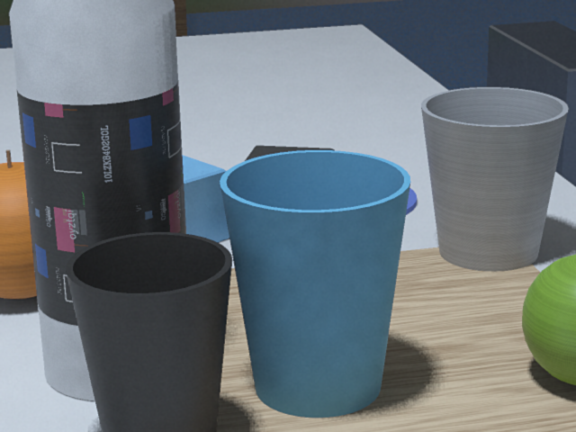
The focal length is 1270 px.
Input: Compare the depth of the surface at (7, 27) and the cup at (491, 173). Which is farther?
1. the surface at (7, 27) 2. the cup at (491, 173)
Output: 1
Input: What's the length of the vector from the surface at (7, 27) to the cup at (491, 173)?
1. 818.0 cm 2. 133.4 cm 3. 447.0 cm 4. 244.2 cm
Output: 3
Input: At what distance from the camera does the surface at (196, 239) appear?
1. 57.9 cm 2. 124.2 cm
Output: 1
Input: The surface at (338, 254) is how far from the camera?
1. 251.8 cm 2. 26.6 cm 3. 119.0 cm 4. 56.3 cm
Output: 4
